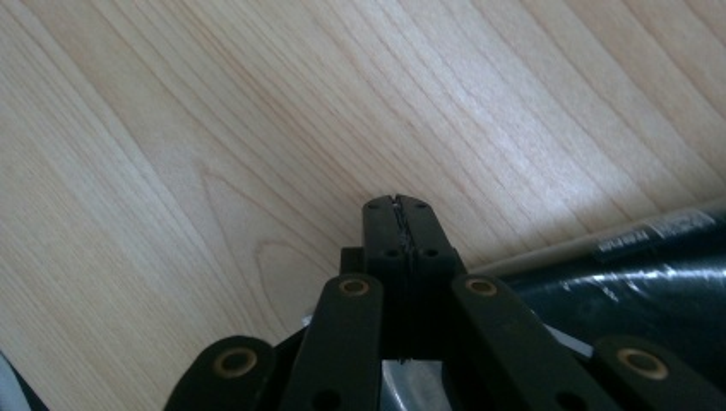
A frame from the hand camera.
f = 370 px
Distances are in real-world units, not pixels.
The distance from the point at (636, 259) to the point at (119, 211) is 14.6 centimeters.
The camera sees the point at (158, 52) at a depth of 11.5 centimeters.
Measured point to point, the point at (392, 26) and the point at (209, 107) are 6.0 centimeters apart.
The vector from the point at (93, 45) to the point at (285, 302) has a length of 10.2 centimeters.
